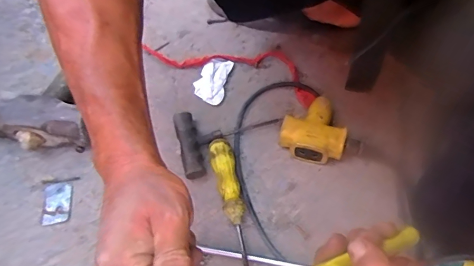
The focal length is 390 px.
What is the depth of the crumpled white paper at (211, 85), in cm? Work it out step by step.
Edge pixels: (221, 58), (207, 103)
Real size: about 7.0 cm
Size in the image = sqrt((221 - 207)^2 + (103 - 58)^2) = 47 px
Distance = focal length * real size / size in the image = 390 * 7.0 / 47 = 58.1 cm
